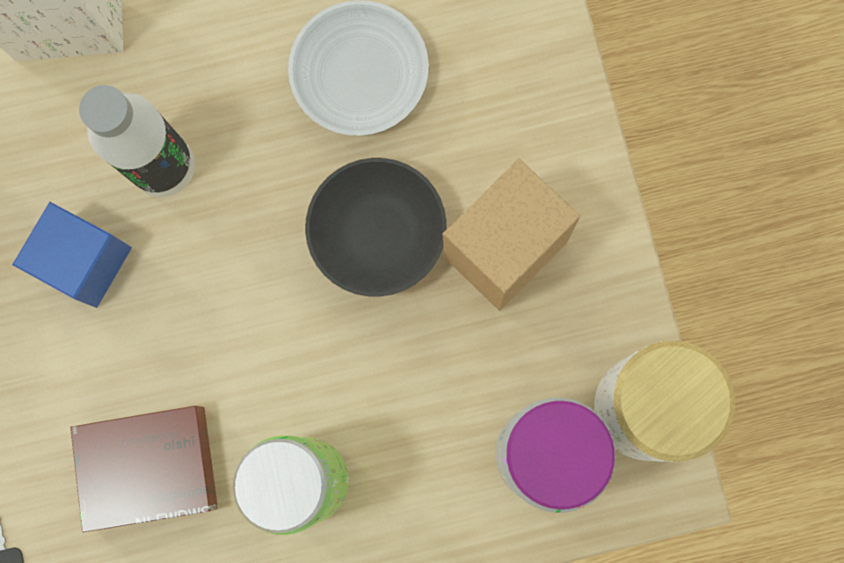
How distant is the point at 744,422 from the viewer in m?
1.558

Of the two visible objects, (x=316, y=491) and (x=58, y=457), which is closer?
(x=316, y=491)

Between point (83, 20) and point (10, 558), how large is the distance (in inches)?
14.94

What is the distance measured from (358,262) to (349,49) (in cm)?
16.1

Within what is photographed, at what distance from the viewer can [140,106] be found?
721 millimetres

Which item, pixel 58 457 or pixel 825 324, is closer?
pixel 58 457

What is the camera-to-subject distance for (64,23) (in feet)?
2.568

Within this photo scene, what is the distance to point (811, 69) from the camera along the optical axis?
1.631 m

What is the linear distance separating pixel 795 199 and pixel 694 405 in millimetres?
1010

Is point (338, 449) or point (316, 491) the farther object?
point (338, 449)

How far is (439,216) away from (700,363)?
213 millimetres

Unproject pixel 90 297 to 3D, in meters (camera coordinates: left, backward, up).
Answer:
(0.234, -0.794, -0.012)

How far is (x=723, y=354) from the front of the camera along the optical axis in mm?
1573

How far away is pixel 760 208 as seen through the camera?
160.2 cm

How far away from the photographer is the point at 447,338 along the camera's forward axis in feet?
2.638

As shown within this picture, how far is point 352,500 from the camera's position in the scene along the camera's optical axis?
78.9 cm

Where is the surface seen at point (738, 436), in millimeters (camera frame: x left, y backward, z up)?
(-438, -1555, -215)
